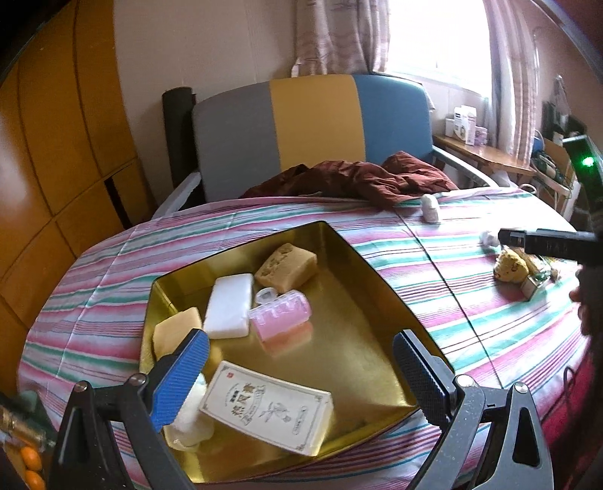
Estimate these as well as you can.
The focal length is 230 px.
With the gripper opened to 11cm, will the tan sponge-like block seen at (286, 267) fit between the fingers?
Yes.

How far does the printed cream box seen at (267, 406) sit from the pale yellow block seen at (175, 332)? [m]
0.15m.

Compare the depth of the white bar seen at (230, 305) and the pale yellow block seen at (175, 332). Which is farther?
The white bar.

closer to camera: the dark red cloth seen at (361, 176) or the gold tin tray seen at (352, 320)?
The gold tin tray.

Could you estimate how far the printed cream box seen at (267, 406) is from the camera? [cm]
15cm.

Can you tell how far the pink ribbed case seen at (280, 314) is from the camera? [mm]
244mm.

